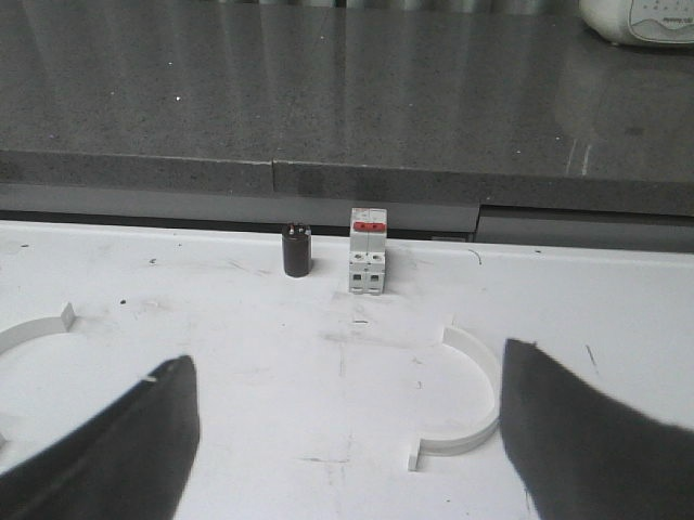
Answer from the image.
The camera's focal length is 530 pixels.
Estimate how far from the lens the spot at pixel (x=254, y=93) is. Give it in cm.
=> roughly 69.5 centimetres
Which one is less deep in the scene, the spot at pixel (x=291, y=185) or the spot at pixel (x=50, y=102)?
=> the spot at pixel (x=291, y=185)
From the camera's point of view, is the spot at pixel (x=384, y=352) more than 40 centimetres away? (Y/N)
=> Y
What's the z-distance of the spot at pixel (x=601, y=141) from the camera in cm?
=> roughly 60.2 centimetres
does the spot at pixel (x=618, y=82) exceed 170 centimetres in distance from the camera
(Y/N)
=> N
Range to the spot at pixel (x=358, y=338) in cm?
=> roughly 49.3 centimetres
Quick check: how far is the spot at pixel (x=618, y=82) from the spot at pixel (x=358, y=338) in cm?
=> roughly 54.0 centimetres
